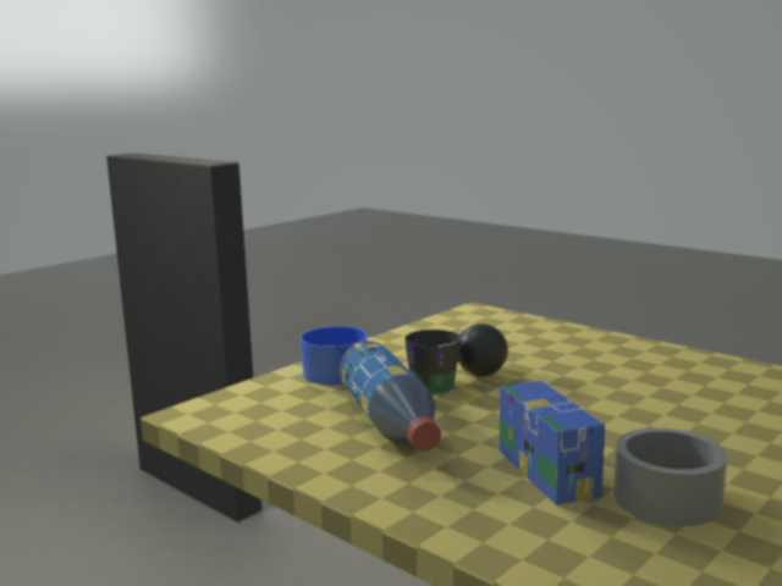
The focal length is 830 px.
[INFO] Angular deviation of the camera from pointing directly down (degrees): 75
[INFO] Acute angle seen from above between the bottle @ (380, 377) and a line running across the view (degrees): 72
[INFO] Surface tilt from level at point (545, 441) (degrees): 90
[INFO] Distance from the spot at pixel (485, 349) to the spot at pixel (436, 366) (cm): 7
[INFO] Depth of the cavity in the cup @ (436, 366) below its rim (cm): 6
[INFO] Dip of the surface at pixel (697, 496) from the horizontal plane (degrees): 90
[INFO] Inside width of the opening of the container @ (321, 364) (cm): 8
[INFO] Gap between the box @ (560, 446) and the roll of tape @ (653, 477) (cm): 1
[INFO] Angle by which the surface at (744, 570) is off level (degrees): 0
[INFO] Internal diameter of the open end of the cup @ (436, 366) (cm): 7
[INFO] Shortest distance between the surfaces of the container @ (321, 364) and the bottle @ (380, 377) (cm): 4
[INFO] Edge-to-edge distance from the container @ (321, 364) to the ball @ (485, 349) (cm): 11
